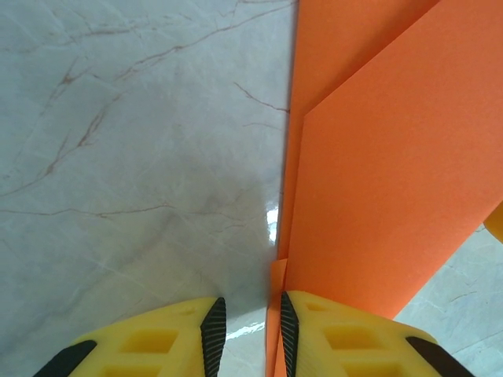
Right now, the paper @ (377, 173) is 2 inches from the gripper tips.
